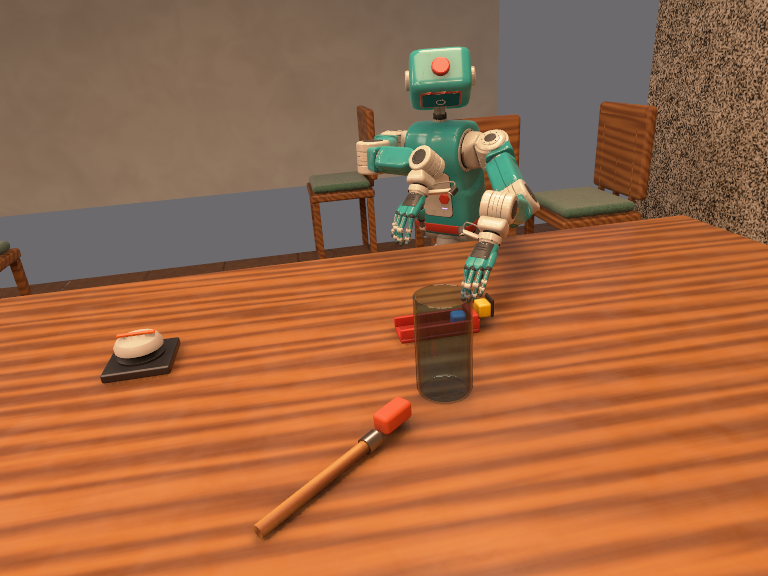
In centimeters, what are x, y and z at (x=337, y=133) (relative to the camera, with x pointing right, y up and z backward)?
(-49.9, 166.0, -576.5)

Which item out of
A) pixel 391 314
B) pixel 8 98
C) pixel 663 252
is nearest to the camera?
pixel 391 314

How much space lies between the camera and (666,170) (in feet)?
10.31

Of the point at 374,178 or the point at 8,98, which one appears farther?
the point at 8,98

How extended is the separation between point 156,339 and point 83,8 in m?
5.39

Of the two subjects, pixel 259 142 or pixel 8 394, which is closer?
pixel 8 394

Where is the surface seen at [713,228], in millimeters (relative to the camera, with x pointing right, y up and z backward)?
(837, 151, -1363)

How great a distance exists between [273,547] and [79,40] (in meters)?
5.84

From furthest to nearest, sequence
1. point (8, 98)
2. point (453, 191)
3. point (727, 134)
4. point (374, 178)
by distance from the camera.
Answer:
point (8, 98), point (374, 178), point (727, 134), point (453, 191)

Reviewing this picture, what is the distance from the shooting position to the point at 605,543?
519 mm

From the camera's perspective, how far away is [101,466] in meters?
0.67

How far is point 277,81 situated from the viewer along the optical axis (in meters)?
5.46

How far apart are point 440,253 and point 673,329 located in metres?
0.57

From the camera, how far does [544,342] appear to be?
0.88m

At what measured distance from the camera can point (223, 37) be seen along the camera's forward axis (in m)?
5.23

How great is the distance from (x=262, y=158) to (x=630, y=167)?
13.488 ft

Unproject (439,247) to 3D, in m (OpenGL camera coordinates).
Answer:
(0.141, 0.103, -1.361)

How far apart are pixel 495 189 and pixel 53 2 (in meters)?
5.43

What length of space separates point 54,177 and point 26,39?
126.3cm

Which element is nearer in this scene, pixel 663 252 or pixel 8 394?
pixel 8 394

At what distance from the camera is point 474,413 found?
2.365ft

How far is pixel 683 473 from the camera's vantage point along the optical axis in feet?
1.96

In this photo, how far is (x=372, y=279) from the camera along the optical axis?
1.19 metres
